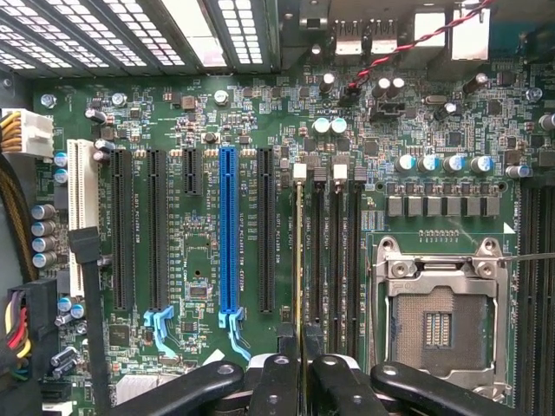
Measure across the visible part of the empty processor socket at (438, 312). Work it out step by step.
Actual span ≈ 7.5 cm
Edge pixels: (373, 311), (509, 314)
Span in pixels = √((509 - 373)² + (314 - 311)²) = 136 px
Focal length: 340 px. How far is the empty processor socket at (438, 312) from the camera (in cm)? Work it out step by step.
Depth = focal length × actual span / span in pixels = 340 × 7.5 / 136 = 18.8 cm
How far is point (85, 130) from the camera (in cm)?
19.5
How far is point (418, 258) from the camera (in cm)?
18.6
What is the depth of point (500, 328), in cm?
18.7
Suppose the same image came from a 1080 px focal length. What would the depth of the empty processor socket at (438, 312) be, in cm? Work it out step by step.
Depth = focal length × actual span / span in pixels = 1080 × 7.5 / 136 = 59.6 cm
